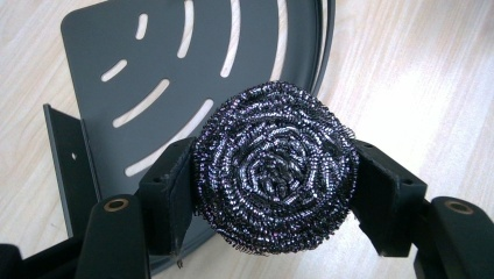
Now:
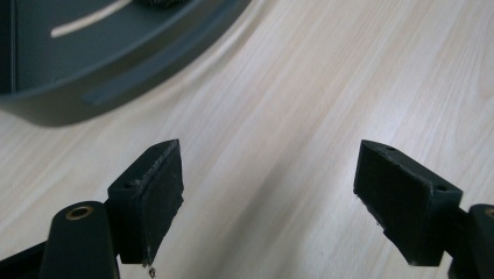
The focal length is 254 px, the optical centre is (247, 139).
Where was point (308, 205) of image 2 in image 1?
out of view
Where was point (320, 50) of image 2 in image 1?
hidden
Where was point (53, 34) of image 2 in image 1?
[126, 173]
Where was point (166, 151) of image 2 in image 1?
on the gripper
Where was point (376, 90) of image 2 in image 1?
hidden
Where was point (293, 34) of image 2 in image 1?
hidden
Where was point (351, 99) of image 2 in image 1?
hidden
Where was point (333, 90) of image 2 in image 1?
hidden
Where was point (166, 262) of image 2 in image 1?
out of view
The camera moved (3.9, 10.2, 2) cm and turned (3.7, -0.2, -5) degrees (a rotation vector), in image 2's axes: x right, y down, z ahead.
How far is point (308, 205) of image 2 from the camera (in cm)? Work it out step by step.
In image 1: out of view, so can't triangulate
Depth by eye: about 14.4 cm
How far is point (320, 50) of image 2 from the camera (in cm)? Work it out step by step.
In image 1: hidden, so can't triangulate
Depth by eye: about 17.0 cm
